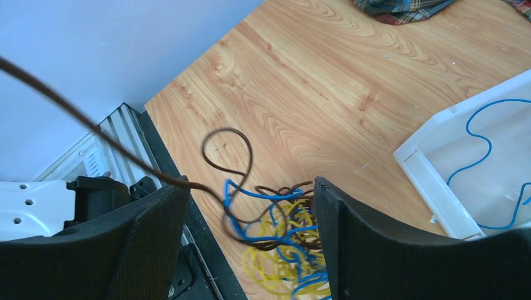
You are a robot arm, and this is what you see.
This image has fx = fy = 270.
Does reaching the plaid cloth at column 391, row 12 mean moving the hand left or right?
right
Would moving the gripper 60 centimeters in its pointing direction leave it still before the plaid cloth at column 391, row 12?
no
